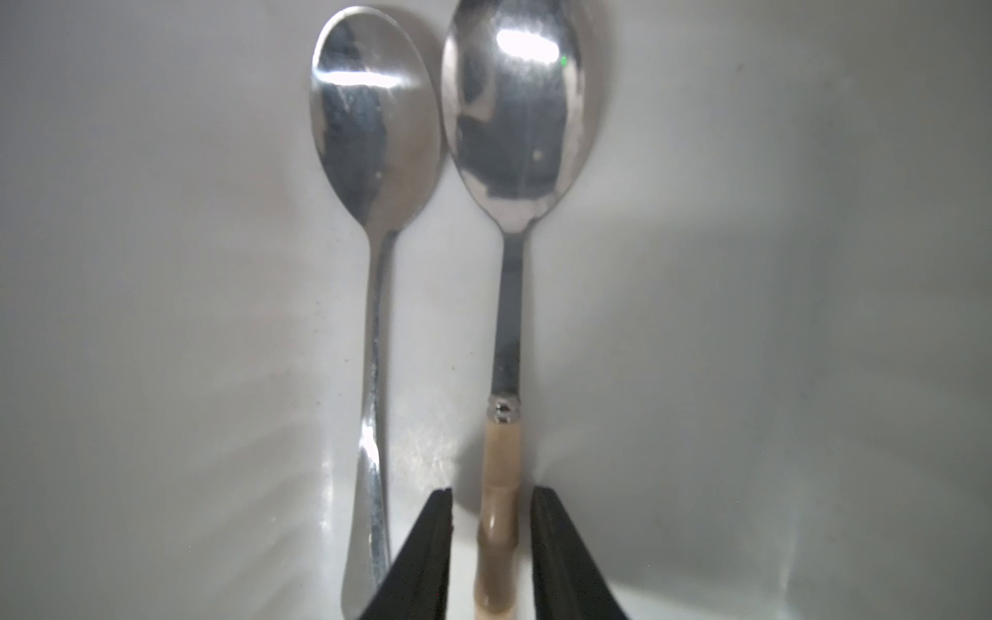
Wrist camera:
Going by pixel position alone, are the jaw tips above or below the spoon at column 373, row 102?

below

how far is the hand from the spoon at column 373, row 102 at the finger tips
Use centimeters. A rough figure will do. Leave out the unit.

10

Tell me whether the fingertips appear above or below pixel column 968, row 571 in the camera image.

above

